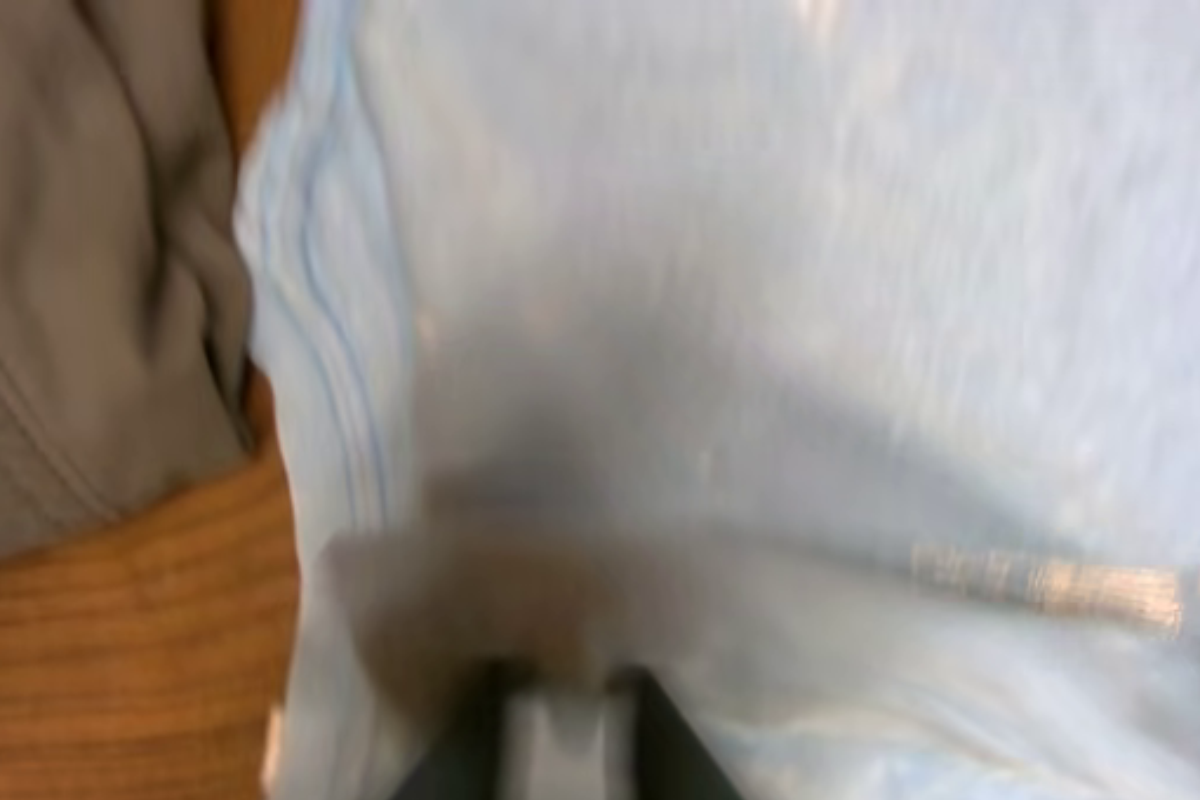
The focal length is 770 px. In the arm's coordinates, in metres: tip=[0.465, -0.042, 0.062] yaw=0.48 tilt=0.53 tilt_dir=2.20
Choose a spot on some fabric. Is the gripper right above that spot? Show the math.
Fabric: at (36, 281)
Where the gripper would land: (596, 607)
Offset right in the picture ≈ -0.089 m
Offset up in the picture ≈ 0.058 m
Picture right, in the arm's axes = (cos(yaw), sin(yaw)) = (cos(0.48), sin(0.48)) = (0.887, 0.462)
Picture up, in the arm's axes = (-sin(yaw), cos(yaw)) = (-0.462, 0.887)
Move = offset right * picture right + offset up * picture up = -0.089 * (0.887, 0.462) + 0.058 * (-0.462, 0.887) = (-0.106, 0.010) m
New position = tip + move = (0.465, -0.042) + (-0.106, 0.010) = (0.359, -0.032) m
Length of the move = sqrt((-0.106)^2 + 0.010^2) = 0.106 m
Lined up (within 0.02 m)? 0.106 >= 0.02, so no
